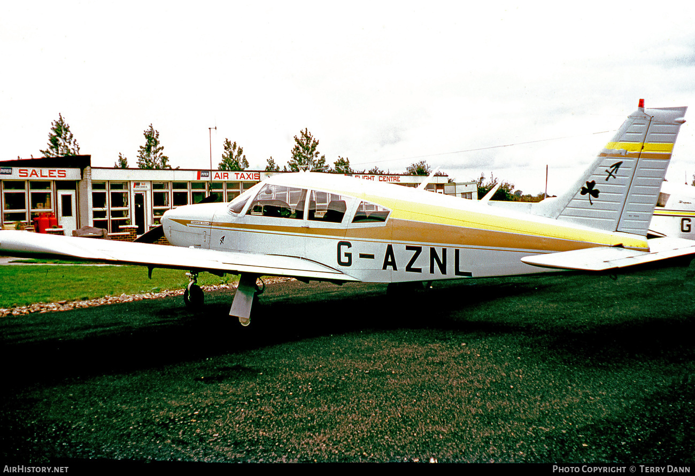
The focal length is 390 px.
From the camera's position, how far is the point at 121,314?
698 centimetres

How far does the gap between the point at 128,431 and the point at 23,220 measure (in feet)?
85.4

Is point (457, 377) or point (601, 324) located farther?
point (601, 324)

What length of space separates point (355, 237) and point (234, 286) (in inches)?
211

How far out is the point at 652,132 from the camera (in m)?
5.60

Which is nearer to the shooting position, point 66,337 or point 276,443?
point 276,443

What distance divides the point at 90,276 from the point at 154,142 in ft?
147

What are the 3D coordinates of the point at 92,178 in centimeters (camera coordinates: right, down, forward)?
(-1525, -354, 2344)

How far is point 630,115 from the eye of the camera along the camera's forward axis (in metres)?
5.75

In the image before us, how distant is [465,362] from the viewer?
4496 mm

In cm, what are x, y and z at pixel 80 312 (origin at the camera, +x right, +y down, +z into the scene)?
(-483, 136, 711)

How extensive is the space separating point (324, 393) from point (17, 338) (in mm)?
4742

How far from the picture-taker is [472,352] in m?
4.81

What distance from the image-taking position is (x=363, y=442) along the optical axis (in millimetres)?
2906

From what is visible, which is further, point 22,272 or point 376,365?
point 22,272

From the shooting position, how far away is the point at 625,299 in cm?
748

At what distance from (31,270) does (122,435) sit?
12.1m

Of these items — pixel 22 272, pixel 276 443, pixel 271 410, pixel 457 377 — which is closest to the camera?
pixel 276 443

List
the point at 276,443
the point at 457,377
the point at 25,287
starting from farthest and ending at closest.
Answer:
1. the point at 25,287
2. the point at 457,377
3. the point at 276,443

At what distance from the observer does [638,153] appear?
18.6ft

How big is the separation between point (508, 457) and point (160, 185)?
1061 inches

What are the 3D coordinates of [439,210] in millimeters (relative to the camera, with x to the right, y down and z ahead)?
(1358, -401, 5777)

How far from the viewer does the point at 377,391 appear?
3777 mm
